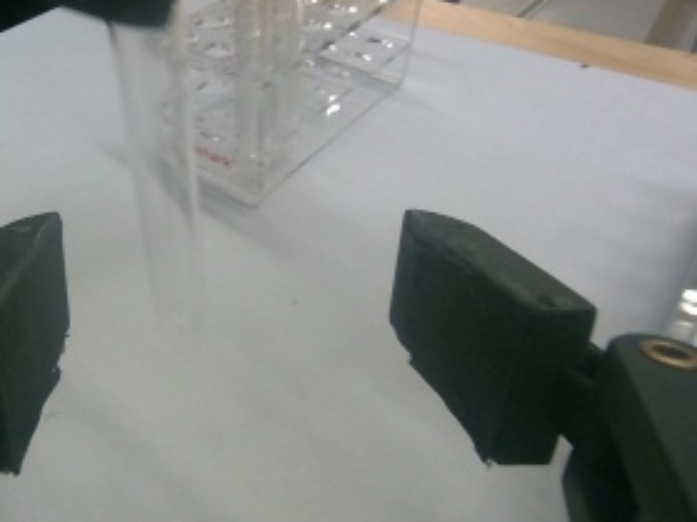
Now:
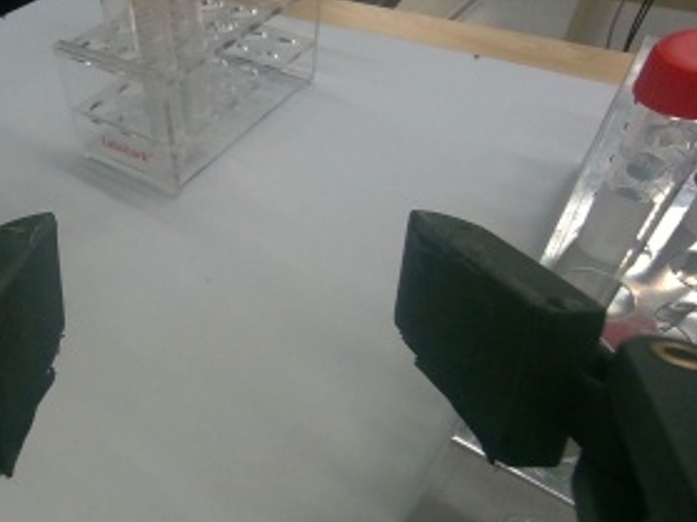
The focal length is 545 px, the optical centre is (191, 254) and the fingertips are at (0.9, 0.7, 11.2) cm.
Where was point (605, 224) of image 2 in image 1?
out of view
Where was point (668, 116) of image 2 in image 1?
out of view
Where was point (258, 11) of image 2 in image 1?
[357, 9]
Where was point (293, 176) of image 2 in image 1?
[384, 190]
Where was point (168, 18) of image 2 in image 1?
[269, 14]
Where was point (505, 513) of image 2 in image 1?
out of view
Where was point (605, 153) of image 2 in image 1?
out of view
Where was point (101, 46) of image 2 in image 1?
[188, 41]
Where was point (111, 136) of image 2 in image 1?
[193, 138]
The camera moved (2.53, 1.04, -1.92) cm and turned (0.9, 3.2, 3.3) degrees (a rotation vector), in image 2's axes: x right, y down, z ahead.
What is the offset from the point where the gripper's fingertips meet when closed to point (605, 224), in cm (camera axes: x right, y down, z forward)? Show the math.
Match in image 1: out of view, so can't triangulate
Depth ≈ 15.1 cm
Right of the camera = (x − centre x) × depth / focal length = (605 − 191) × 15.1 / 545 = 11.5 cm
Down from the camera = (y − centre y) × depth / focal length = (224 − 254) × 15.1 / 545 = -0.8 cm
Offset = (right, down, depth) − fingertips = (11.5, -0.8, 15.1) − (0.9, 0.7, 11.2) = (10.6, -1.5, 3.9) cm
Between the fingers? no
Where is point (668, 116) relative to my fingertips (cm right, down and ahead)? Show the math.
Match in image 1: out of view, so can't triangulate
Depth ≈ 12.2 cm
Right of the camera = (x − centre x) × depth / focal length = (668 − 191) × 12.2 / 545 = 10.7 cm
Down from the camera = (y − centre y) × depth / focal length = (116 − 254) × 12.2 / 545 = -3.1 cm
Offset = (right, down, depth) − fingertips = (10.7, -3.1, 12.2) − (0.9, 0.7, 11.2) = (9.8, -3.8, 1.0) cm
Between the fingers? no
